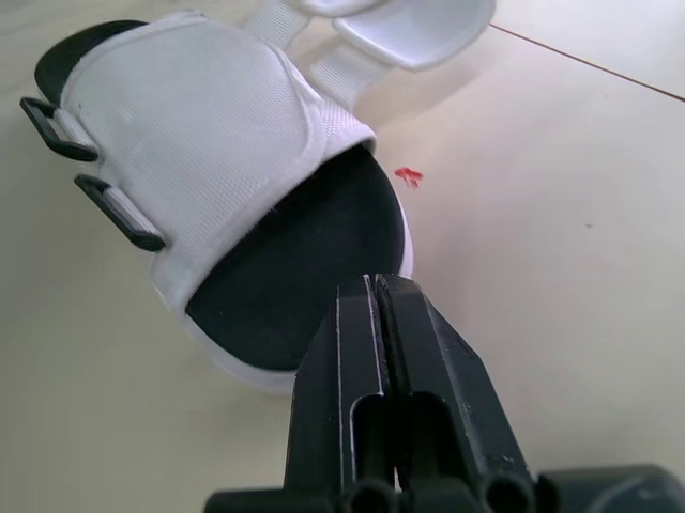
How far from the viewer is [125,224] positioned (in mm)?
115

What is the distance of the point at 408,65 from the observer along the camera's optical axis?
0.545ft

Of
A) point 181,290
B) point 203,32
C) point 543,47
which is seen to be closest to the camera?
point 181,290

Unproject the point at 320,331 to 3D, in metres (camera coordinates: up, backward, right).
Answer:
(-0.013, -0.074, -0.004)

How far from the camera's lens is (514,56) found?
218mm

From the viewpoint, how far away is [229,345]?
0.11 m

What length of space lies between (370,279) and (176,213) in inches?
2.50

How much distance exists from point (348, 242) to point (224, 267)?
1.48 inches

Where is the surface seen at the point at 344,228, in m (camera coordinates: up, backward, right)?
(0.010, -0.131, 0.000)

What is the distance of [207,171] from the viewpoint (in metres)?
0.12

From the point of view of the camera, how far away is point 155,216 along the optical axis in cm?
12.1

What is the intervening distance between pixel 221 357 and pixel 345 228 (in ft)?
0.17

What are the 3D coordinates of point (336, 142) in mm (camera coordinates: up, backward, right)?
(37, -133, -3)

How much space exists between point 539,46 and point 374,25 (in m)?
0.11

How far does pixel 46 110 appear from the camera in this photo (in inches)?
5.97

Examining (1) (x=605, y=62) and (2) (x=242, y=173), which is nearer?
(2) (x=242, y=173)

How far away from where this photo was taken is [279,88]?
0.14 meters

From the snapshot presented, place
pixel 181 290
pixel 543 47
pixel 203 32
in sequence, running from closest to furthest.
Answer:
pixel 181 290
pixel 203 32
pixel 543 47

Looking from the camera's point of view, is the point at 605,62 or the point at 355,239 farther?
the point at 605,62

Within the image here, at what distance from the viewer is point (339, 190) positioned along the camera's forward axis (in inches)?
5.38

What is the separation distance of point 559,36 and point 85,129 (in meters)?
0.24

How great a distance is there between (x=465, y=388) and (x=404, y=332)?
0.01 meters
